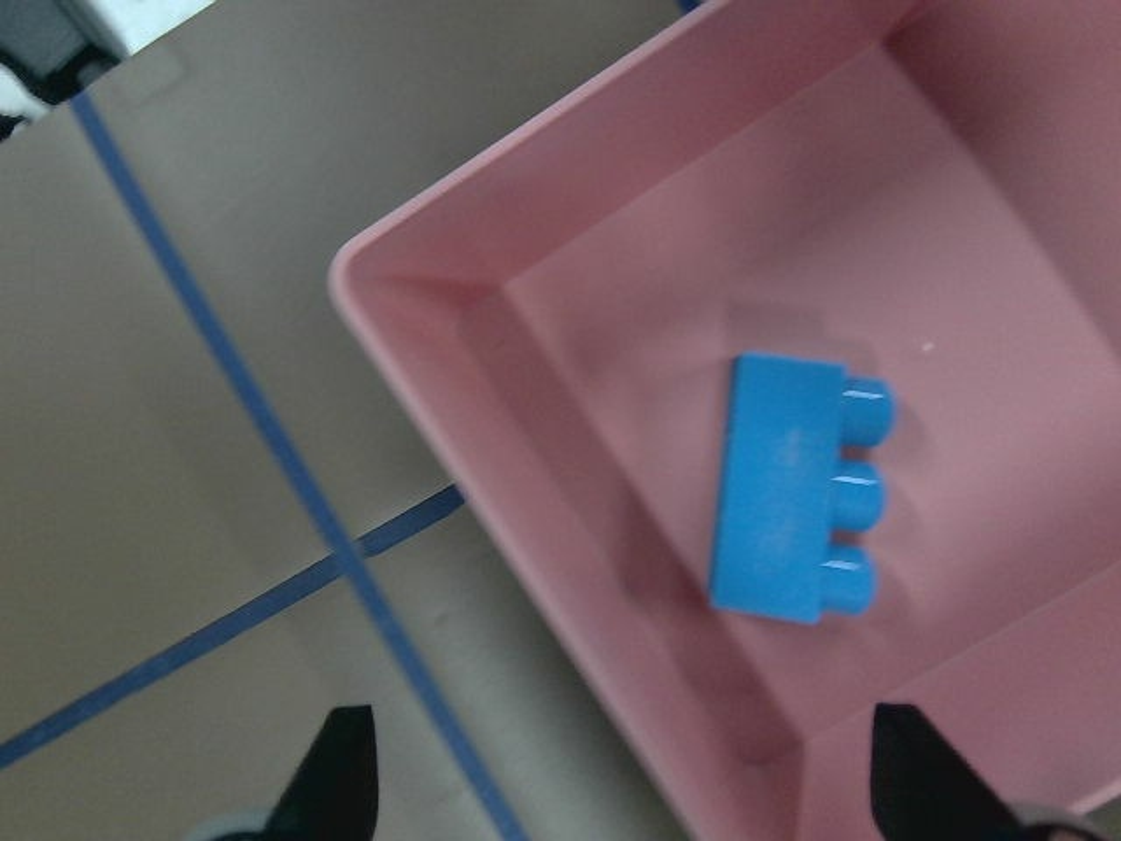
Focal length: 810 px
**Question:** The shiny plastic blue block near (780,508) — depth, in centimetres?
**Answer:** 29.4 centimetres

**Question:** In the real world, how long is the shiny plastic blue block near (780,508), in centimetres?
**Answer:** 9.4 centimetres

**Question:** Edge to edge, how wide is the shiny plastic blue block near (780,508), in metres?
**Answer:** 0.060 metres

